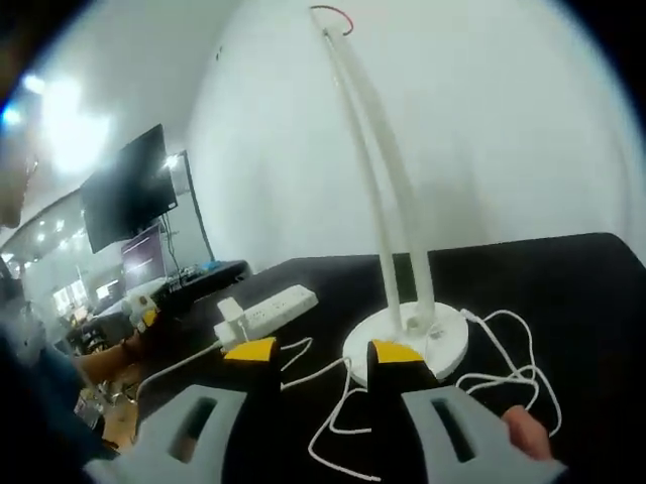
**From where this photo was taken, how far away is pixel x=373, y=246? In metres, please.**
0.640

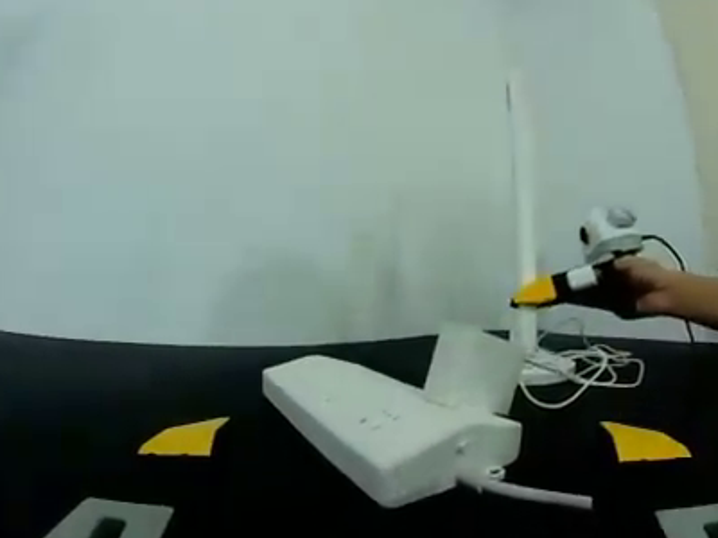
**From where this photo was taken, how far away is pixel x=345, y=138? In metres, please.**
0.699

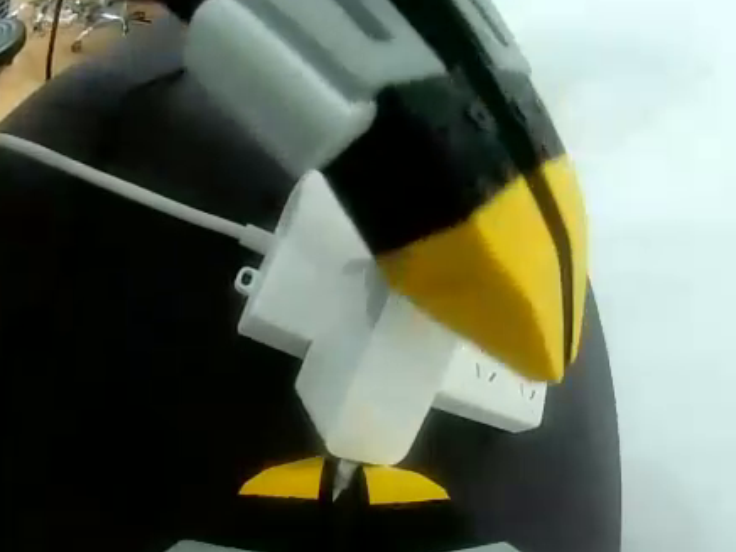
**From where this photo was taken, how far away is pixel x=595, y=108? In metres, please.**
0.659

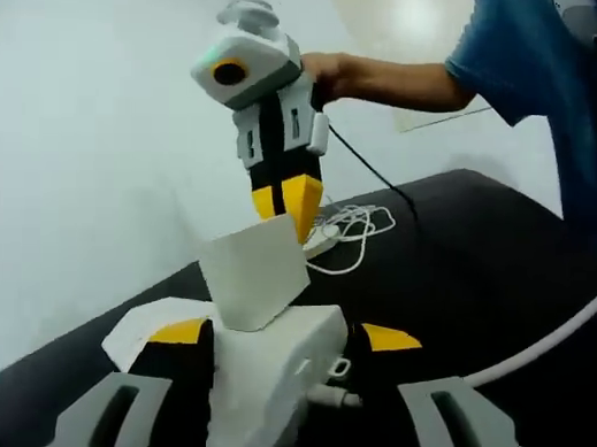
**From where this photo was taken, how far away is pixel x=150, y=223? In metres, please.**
0.495

